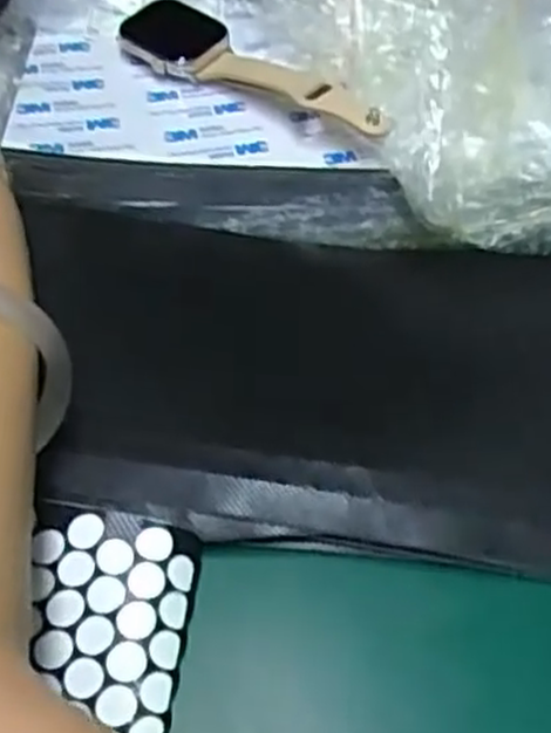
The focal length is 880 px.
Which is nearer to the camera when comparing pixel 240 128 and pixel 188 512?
pixel 188 512

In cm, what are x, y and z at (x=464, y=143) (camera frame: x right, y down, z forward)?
(7.0, -8.3, 31.8)

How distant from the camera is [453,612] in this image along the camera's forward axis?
0.263 meters

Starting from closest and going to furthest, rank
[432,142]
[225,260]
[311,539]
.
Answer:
[311,539], [432,142], [225,260]

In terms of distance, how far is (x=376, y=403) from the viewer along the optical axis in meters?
0.364

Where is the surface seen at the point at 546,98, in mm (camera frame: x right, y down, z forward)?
(110, -108, 346)

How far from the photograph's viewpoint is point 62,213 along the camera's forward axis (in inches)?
13.58

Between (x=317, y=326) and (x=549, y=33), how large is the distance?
15.8 centimetres

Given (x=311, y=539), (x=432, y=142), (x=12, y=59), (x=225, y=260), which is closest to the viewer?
(x=311, y=539)

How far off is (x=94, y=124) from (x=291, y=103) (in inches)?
3.05

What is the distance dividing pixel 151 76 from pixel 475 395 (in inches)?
7.32

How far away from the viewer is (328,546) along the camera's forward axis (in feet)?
0.859

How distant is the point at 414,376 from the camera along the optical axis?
1.163ft

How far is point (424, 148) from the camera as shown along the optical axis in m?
0.312

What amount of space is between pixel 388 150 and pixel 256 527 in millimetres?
152

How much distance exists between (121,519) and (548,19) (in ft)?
0.901

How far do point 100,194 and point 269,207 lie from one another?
65 millimetres

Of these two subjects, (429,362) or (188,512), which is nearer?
(188,512)

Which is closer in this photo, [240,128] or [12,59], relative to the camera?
[240,128]

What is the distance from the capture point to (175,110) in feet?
1.131

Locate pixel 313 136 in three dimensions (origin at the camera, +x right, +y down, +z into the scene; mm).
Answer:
(15, -90, 339)

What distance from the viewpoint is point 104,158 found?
0.327 m

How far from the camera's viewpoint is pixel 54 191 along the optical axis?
0.335 metres
